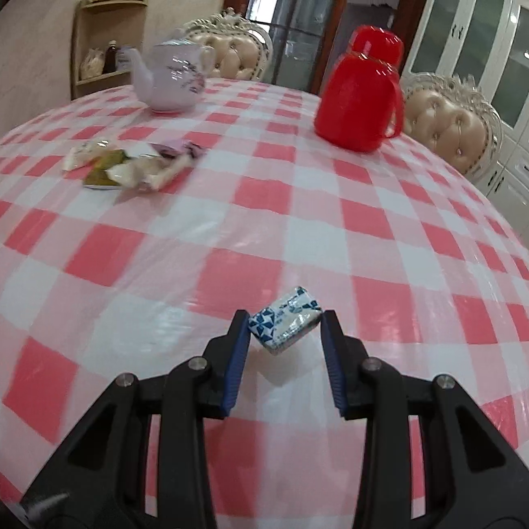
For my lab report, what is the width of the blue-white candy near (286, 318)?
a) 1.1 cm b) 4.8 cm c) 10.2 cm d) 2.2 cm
d
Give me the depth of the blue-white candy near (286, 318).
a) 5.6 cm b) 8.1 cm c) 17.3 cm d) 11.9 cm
d
